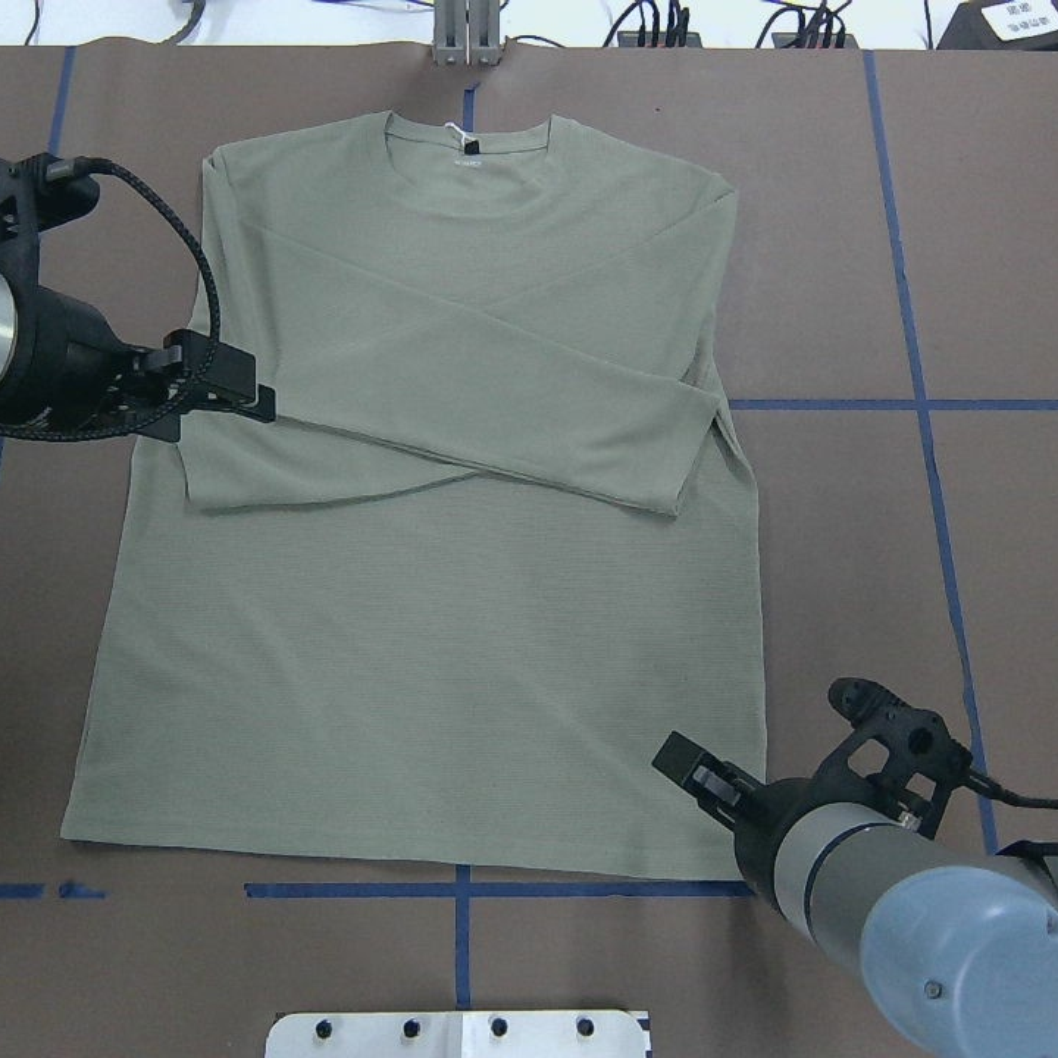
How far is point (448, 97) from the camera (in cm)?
102.1
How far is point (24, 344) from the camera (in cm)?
50.0
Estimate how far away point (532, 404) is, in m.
0.894
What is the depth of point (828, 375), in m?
0.913
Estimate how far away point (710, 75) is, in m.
1.032
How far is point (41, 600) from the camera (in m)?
0.827
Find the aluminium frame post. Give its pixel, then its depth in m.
(466, 33), 0.989 m
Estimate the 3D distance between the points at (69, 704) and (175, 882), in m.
0.162
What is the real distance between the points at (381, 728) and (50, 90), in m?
0.724
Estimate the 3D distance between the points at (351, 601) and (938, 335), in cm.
57.6
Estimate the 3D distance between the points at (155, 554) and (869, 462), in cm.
61.0
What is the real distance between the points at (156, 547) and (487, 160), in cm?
47.6
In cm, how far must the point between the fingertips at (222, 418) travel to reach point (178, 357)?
12.1
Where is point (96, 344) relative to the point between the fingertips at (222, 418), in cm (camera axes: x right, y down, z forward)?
-3.1, -2.4, -13.3
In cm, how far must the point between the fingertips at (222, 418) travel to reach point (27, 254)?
17.9
